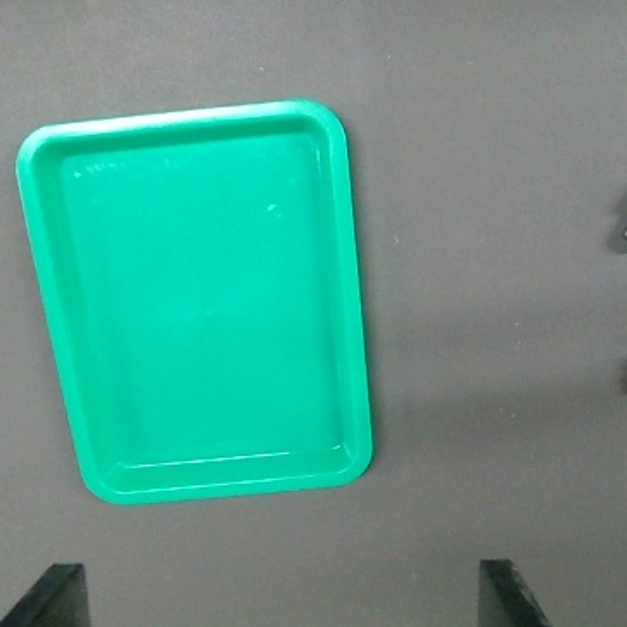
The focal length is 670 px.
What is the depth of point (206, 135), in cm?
54.3
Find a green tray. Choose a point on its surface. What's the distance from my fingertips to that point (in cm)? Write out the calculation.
Where the fingertips would meet: pixel (286, 605), depth: about 16.4 cm
Green tray: pixel (194, 251), depth: about 57.6 cm
Ahead = object depth - fingertip depth = 57.6 - 16.4 = 41.2 cm
Right of the fingertips: about -10.5 cm
Down from the fingertips: about -14.9 cm
Straight-line distance = sqrt(ahead^2 + right^2 + down^2) = sqrt(41.2^2 + (-10.5)^2 + (-14.9)^2) = 45.1 cm
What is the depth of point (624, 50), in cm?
53.6
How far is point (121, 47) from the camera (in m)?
0.532
